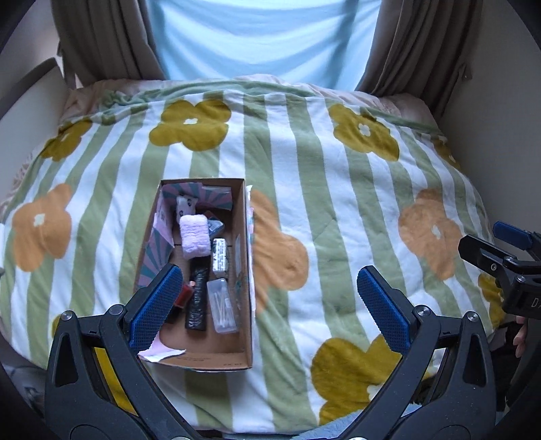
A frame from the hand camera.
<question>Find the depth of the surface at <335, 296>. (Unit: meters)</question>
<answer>0.38 m.</answer>
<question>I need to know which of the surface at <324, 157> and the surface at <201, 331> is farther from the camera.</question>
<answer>The surface at <324, 157>.</answer>
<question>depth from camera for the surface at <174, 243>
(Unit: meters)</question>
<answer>0.40 m.</answer>
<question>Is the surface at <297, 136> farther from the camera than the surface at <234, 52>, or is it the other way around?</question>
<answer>The surface at <234, 52>.</answer>
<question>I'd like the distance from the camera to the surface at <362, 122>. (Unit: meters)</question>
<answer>0.61 m.</answer>
